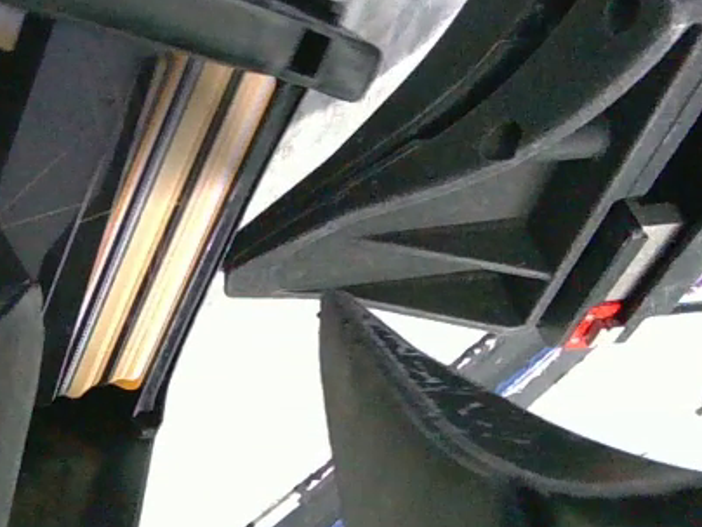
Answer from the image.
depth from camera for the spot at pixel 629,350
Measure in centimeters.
Somewhere near 64.9 cm.

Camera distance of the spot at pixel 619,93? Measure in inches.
About 5.8 in from the camera.

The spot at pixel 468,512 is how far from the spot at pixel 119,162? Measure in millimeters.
They're about 102 mm apart.

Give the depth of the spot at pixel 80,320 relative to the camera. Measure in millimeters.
It's 158 mm away.

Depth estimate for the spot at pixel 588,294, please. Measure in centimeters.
The depth is 18.8 cm.

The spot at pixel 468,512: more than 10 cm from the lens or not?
no

